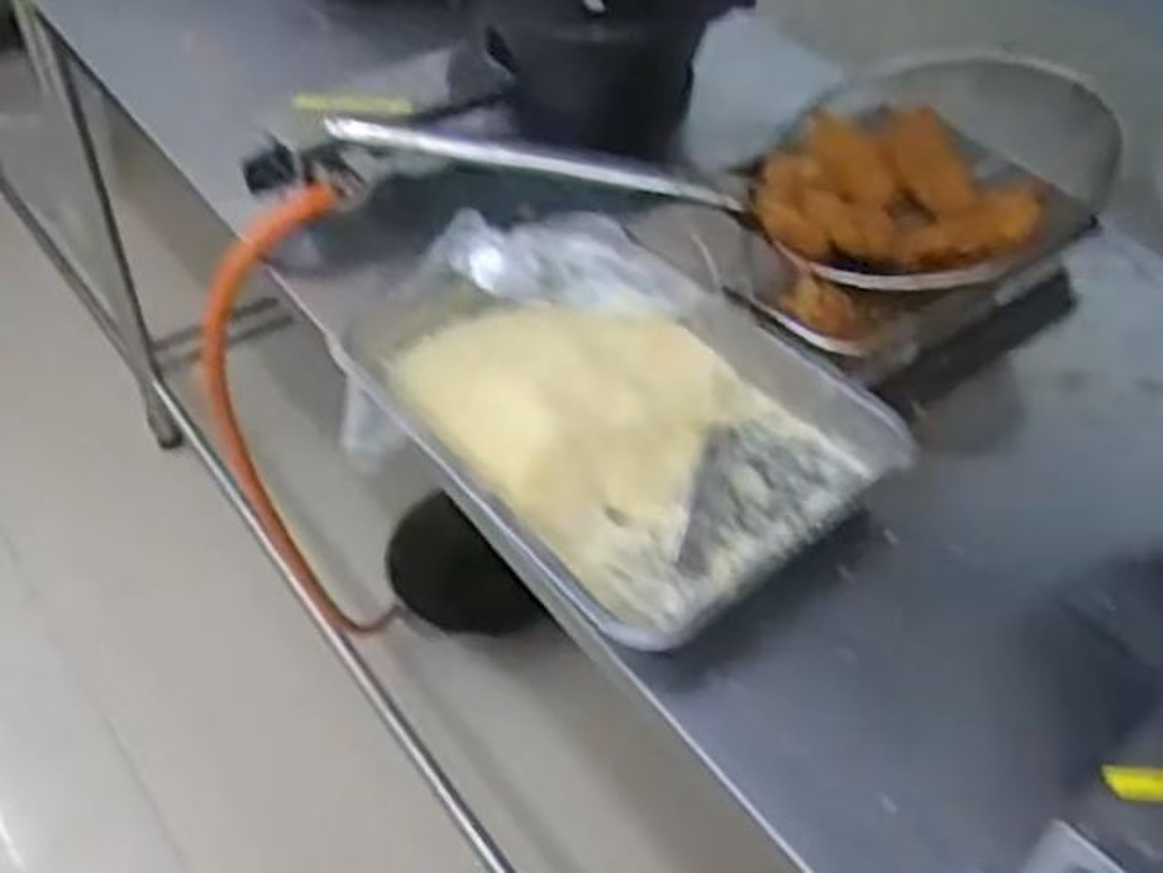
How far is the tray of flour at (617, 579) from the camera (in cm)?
89.9
